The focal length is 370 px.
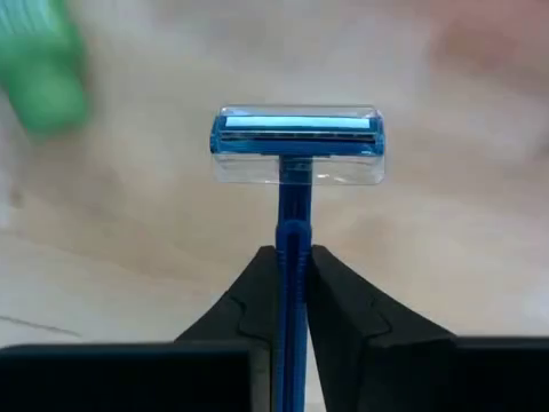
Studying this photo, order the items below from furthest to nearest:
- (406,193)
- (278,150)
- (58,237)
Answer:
(406,193)
(58,237)
(278,150)

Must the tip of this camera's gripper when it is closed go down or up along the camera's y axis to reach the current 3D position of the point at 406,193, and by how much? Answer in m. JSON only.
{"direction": "up", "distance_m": 0.023}

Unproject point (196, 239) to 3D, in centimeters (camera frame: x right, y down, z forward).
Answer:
(-3.2, 1.4, 15.0)

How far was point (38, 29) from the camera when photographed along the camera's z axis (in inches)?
4.23

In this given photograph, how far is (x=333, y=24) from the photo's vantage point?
0.486 feet

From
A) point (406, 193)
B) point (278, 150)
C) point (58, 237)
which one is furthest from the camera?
point (406, 193)

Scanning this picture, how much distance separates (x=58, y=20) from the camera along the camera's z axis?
0.363 ft

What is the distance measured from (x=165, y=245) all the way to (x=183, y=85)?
0.063m

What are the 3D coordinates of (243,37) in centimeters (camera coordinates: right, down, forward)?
(-1.2, -6.5, 14.3)

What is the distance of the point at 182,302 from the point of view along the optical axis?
15.2cm

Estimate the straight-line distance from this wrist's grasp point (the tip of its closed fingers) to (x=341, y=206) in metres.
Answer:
0.057

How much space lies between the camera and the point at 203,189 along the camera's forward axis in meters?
0.147

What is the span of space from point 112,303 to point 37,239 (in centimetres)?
3.8

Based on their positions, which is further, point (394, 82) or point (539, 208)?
point (539, 208)

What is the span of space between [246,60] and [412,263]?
0.113 m

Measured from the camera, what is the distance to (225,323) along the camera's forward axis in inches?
2.51

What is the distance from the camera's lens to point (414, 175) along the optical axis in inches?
6.45

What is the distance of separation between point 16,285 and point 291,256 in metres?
0.113

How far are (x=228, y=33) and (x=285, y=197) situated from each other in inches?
3.19

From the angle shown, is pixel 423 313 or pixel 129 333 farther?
pixel 423 313

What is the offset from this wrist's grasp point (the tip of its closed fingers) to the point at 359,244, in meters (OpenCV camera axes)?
(0.030, -0.001, 0.054)

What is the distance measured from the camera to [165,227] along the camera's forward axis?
0.480ft

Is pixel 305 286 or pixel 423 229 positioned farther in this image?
pixel 423 229

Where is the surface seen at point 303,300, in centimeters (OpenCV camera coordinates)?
(0.7, 2.4, 9.7)

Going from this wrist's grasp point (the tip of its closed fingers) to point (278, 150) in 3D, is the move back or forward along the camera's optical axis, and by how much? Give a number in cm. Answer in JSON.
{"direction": "back", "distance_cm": 2.7}

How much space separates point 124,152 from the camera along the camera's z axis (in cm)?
14.0

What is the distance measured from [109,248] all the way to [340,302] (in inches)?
4.12
